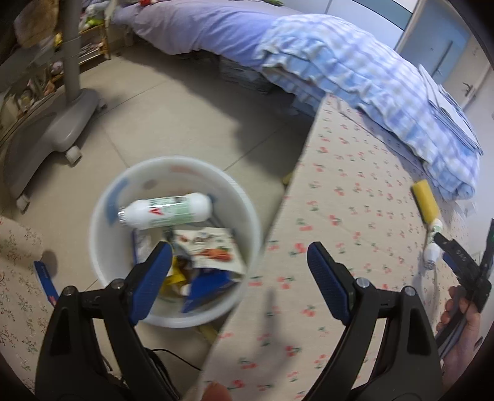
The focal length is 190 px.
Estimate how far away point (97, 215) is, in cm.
16.1
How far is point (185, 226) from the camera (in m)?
0.245
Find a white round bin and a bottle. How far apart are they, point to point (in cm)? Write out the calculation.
White round bin: pixel (172, 176), depth: about 23.2 cm
Bottle: pixel (193, 208), depth: about 22.6 cm
Offset in the image plane: about 4.9 cm
Depth offset = 23.2 - 22.6 = 0.6 cm
Total distance = sqrt(offset in the image plane^2 + depth offset^2) = sqrt(4.9^2 + 0.6^2) = 4.9 cm
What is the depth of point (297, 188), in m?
0.219
